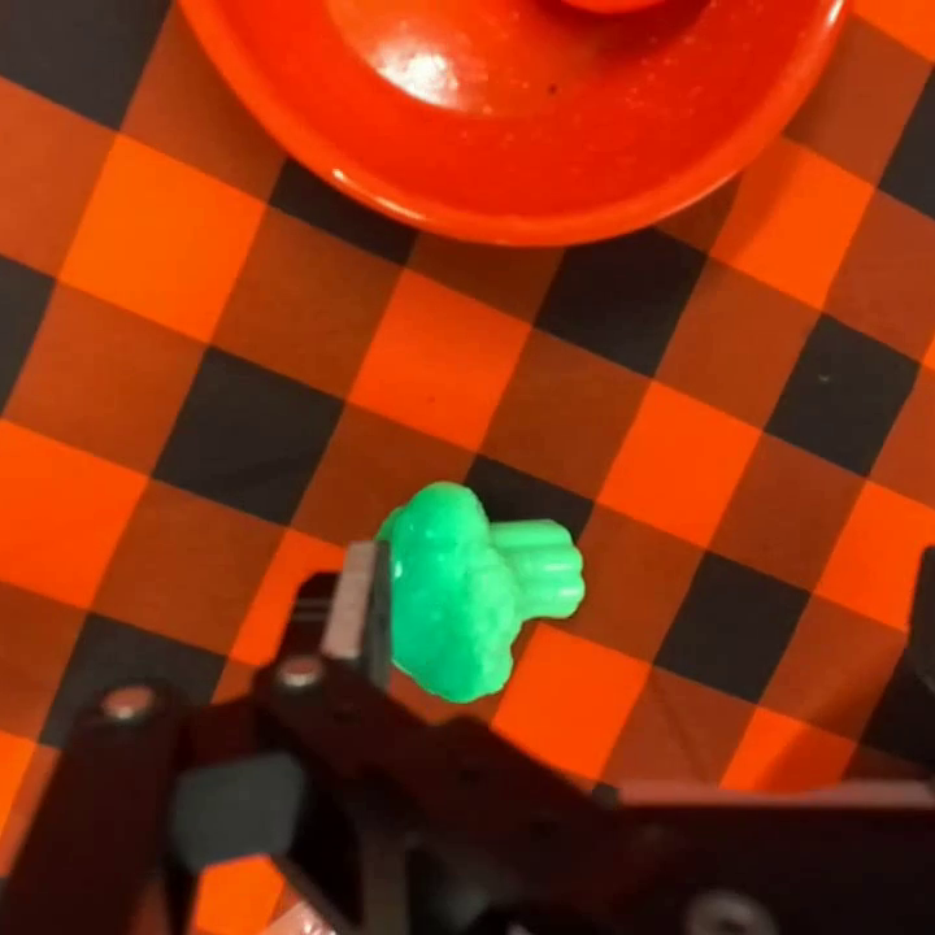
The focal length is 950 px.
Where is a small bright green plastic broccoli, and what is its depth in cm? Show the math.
Location: (487, 575)
Edge pixels: (392, 513), (517, 632)
Size in pixels = √((517 − 392)² + (632 − 513)²) = 173 px
True size ≈ 4.5 cm
Distance = focal length × true size / size in pixels = 950 × 4.5 / 173 = 24.7 cm
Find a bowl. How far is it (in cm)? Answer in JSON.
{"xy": [522, 121], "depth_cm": 27.0}
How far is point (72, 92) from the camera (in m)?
0.250
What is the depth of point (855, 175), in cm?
29.7
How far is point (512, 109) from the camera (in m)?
0.271
